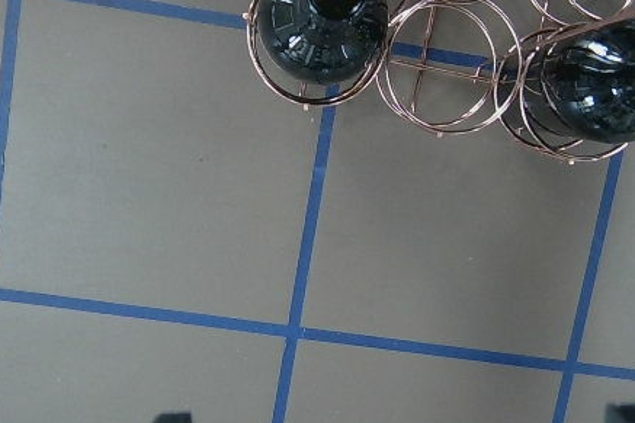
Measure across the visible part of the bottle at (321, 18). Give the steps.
Real size ≈ 7.0 cm
Endpoints: (256, 18), (387, 18)
Apparent size = 387 - 256 = 131 px
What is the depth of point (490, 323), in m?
0.56
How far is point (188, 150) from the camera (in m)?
0.52
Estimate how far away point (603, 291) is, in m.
0.56
